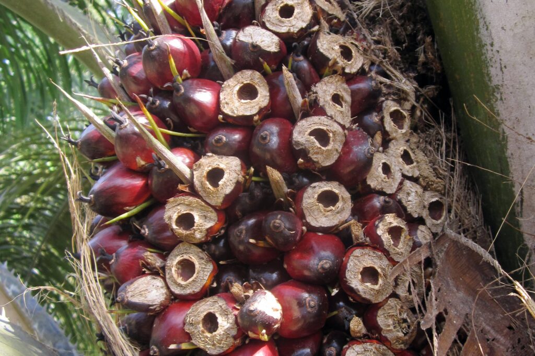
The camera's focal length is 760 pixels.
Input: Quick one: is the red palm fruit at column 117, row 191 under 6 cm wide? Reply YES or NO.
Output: YES
